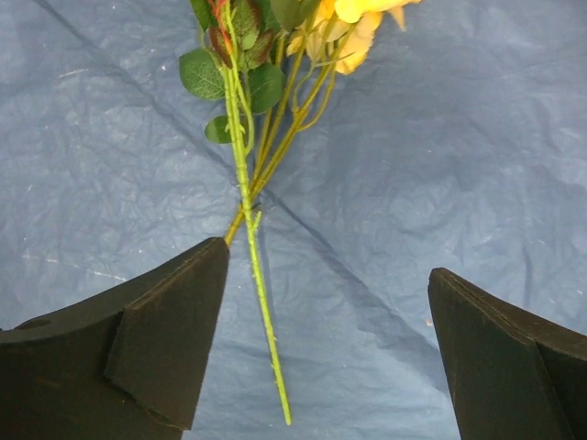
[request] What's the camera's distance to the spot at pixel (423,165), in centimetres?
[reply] 28.4
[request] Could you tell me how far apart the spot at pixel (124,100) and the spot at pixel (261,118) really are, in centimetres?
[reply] 9.6
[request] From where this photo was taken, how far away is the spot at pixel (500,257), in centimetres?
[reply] 29.0
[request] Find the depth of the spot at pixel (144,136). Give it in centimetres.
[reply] 28.8
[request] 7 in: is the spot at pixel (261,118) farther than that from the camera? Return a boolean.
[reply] true
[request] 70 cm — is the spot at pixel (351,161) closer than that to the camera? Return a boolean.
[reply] true
